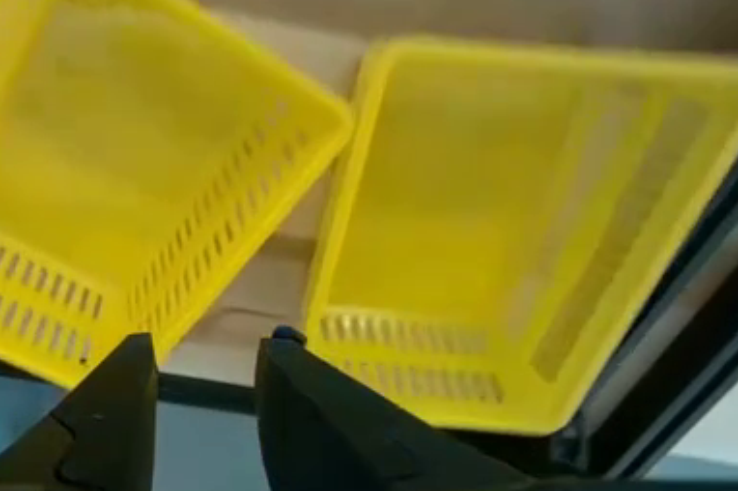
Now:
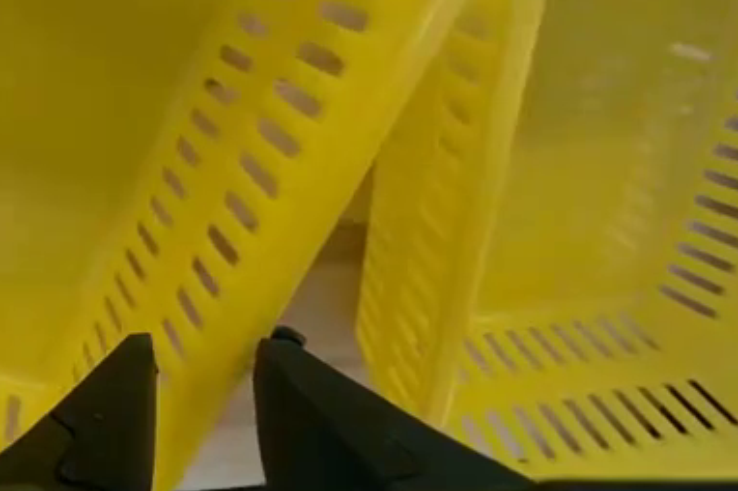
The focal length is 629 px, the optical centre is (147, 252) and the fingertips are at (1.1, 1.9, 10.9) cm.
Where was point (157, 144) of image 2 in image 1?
[202, 181]
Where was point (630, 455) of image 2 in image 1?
[433, 402]
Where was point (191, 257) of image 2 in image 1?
[204, 245]
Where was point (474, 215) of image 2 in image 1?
[332, 247]
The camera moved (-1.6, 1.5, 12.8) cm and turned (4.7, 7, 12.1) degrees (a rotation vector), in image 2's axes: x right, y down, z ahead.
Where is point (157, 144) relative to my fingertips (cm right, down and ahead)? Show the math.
Same point in image 1: (202, 181)
Lens distortion: small
With the camera's turn undone = (202, 181) rotated by (-4.7, -7, -12.1) degrees = (115, 231)
Disparity in y = 231 − 144 = 87 px
Pixels from centre = 231 − 252 = -21 px
Depth = (focal length × move down − pixels from centre × move ahead) / disparity = (629 × 1.5 − (-21) × 12.8) / 87 = (943.5 − (-268.8)) / 87 = 1212.3 / 87 = 13.9 cm
Right of the camera = (x − centre x) × depth / focal length = (157 − 147) × 13.9 / 629 = 0.2 cm
Down from the camera = (y − centre y) × depth / focal length = (144 − 252) × 13.9 / 629 = -2.4 cm
From the fingertips = (right, down, depth) − fingertips = (0.2, -2.4, 13.9) − (1.1, 1.9, 10.9) = (-0.9, -4.3, 3.0) cm
Is that point where the fingertips would close? no
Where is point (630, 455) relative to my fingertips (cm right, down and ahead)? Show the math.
Same point in image 1: (433, 402)
Lens distortion: small
With the camera's turn undone = (433, 402) rotated by (-4.7, -7, -12.1) degrees = (379, 394)
Disparity in x = 379 − 630 = -251 px
Pixels from centre = 379 − 147 = 232 px
Depth = (focal length × move right − pixels from centre × move ahead) / disparity = (629 × (-1.6) − 232 × 12.8) / (-251) = (-1006.4 − 2969.6) / (-251) = -3976 / (-251) = 15.8 cm
Right of the camera ≈ 12.3 cm
Down from the camera ≈ 5.2 cm
From the fingertips = (right, down, depth) − fingertips = (12.3, 5.2, 15.8) − (1.1, 1.9, 10.9) = (11.2, 3.3, 4.9) cm
Is that point where the fingertips would close? no
